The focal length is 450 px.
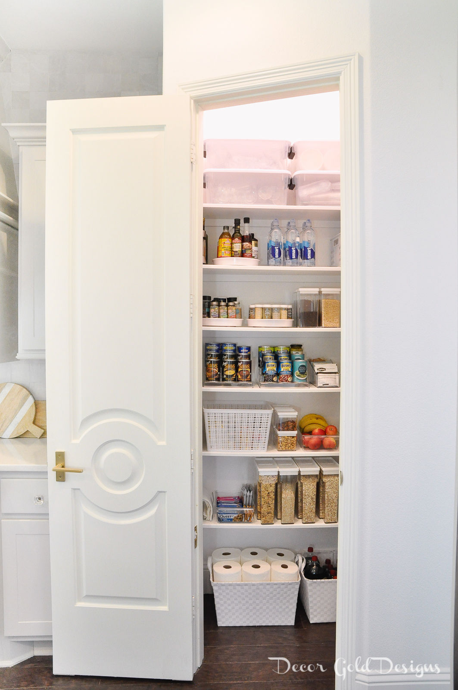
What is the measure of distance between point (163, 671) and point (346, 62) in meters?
2.47

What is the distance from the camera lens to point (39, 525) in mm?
2010

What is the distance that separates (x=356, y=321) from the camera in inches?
64.1

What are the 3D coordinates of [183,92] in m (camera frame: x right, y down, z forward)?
(-0.18, -1.02, 1.82)

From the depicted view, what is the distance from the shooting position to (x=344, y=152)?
5.35 feet

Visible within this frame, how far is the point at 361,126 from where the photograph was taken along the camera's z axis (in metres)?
1.61

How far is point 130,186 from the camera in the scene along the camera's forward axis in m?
1.78

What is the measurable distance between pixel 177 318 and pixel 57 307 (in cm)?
50

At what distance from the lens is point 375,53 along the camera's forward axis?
1.59m

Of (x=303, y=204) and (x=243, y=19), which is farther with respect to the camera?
(x=303, y=204)

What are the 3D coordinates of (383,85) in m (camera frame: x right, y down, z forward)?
(0.55, -0.92, 1.59)

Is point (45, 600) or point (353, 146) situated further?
point (45, 600)

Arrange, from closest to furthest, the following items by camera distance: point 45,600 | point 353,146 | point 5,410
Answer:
1. point 353,146
2. point 45,600
3. point 5,410

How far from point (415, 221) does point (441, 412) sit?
0.70 metres

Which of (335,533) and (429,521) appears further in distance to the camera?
(335,533)

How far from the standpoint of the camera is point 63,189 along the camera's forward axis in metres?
1.80

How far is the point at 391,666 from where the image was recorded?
1.67m

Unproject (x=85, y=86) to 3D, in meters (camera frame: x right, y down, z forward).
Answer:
(-0.82, -1.48, 2.58)

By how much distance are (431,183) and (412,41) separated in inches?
19.4

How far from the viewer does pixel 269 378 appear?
237cm

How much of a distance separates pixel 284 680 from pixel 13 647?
4.05 ft

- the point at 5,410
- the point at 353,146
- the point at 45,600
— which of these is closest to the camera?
the point at 353,146

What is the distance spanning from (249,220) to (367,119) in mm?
852
